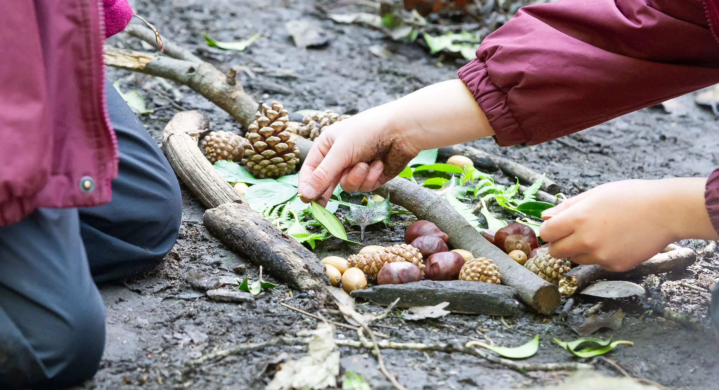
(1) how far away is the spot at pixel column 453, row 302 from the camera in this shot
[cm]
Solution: approx. 55.1 centimetres
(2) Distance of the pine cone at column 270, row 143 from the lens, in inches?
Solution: approx. 28.5 inches
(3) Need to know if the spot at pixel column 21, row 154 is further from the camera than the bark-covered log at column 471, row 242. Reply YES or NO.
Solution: NO
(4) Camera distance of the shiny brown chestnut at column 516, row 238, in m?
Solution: approx. 0.625 metres
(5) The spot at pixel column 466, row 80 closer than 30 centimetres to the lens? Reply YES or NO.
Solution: NO
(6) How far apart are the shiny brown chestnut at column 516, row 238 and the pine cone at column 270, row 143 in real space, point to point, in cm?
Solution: approx. 22.5 centimetres
